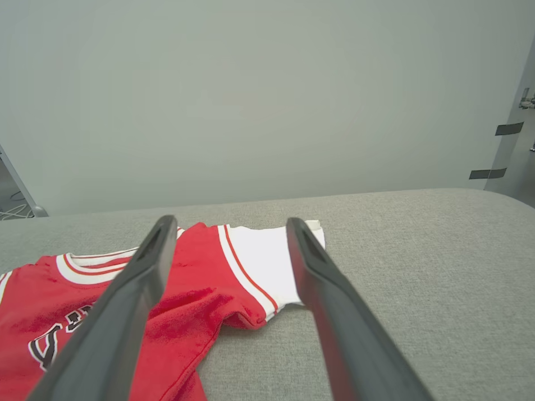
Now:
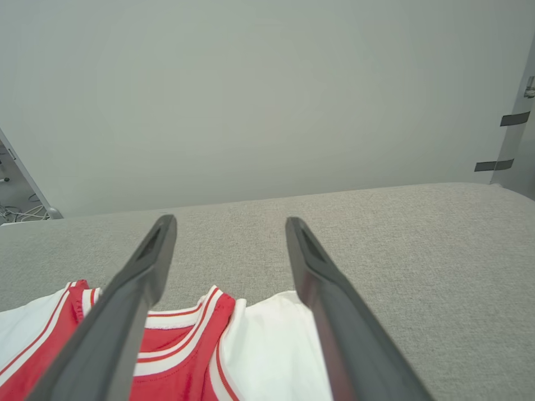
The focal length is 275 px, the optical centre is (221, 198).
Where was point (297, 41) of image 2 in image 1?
[302, 43]
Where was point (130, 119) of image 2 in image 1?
[126, 115]
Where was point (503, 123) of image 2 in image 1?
[498, 133]
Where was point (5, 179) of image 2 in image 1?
out of view
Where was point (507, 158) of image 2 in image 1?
[501, 167]
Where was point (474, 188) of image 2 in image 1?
[475, 193]
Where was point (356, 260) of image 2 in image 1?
[369, 261]
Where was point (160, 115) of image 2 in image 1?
[159, 112]
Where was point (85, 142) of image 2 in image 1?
[77, 138]
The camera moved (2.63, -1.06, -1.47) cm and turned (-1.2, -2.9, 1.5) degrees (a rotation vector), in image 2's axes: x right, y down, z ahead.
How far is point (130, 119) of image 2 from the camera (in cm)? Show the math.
In image 1: (126, 115)
Lens distortion: small
Corrected for the turn = (126, 115) rotated by (1.2, 2.9, -1.5) degrees = (139, 112)
Disparity in x = 139 - 130 = 9 px, too small to triangulate
Depth ~ 65.3 cm
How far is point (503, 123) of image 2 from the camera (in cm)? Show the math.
In image 1: (498, 133)
Lens distortion: too large to triangulate
Depth ~ 48.7 cm
